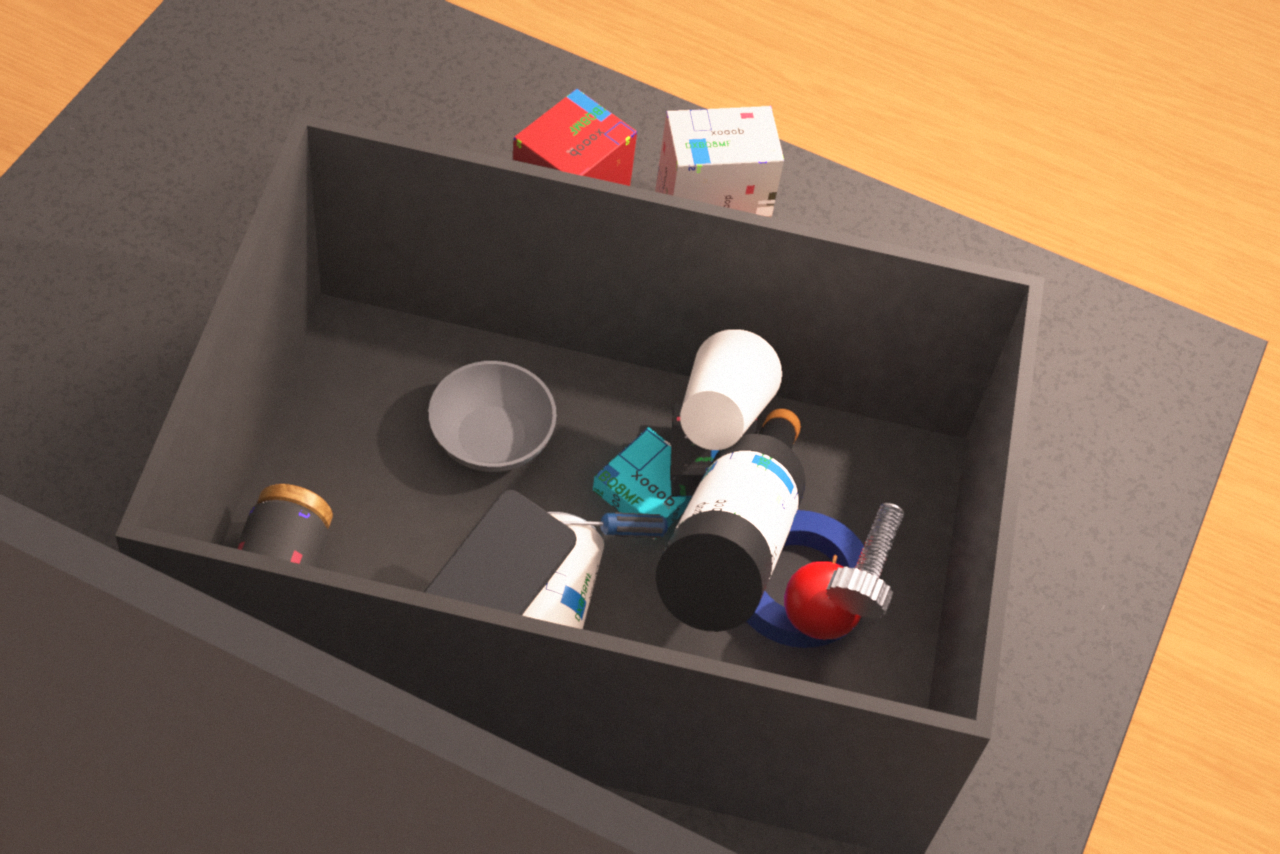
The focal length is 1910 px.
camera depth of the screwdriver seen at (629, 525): 5 ft
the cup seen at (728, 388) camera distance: 5 ft
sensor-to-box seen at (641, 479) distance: 5 ft
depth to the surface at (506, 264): 5 ft
